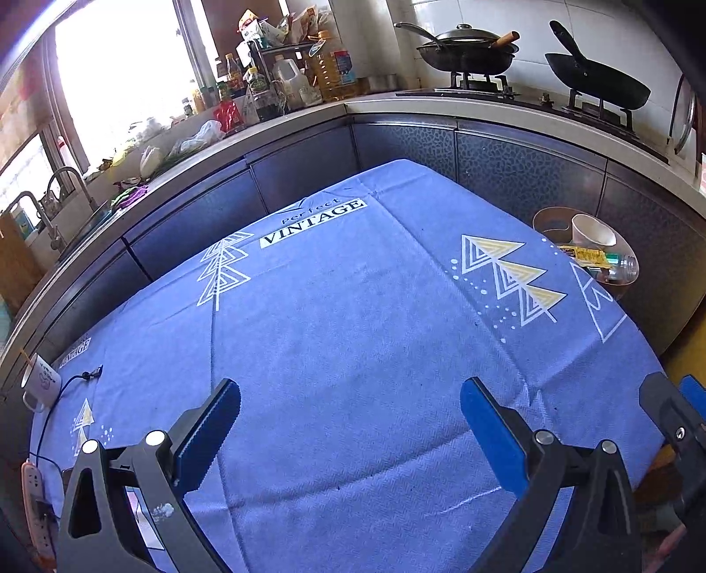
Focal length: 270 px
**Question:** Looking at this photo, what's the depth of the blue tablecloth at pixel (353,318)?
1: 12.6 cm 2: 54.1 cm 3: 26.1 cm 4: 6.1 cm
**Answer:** 3

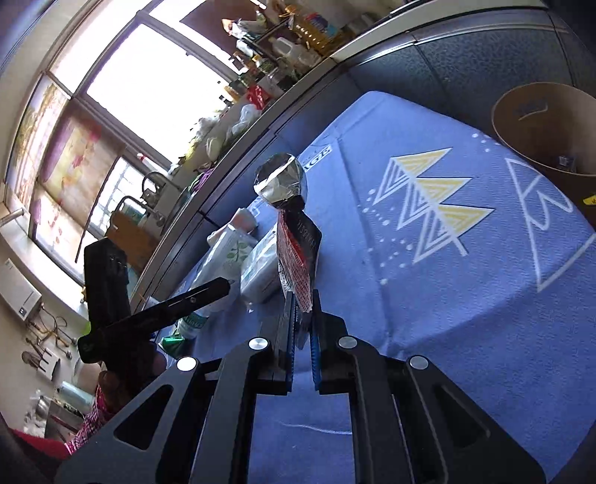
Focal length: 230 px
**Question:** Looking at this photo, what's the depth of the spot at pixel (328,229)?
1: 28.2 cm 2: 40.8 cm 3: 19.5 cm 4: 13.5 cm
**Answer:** 1

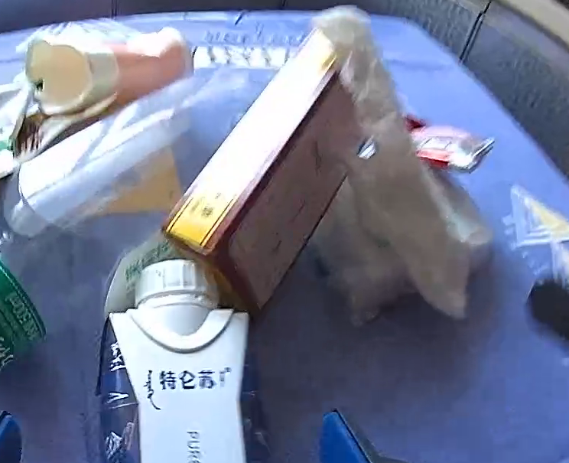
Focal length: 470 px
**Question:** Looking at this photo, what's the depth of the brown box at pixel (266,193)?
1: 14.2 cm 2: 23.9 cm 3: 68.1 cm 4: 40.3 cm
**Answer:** 1

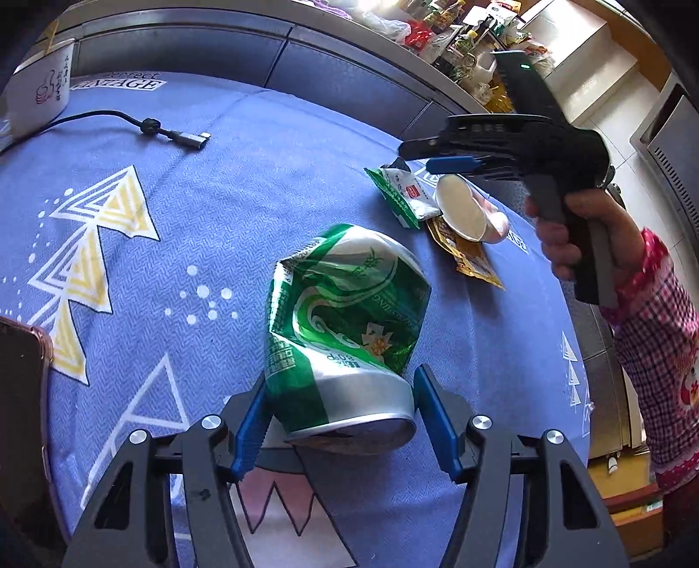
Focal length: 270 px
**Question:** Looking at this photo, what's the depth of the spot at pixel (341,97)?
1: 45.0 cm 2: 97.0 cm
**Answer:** 1

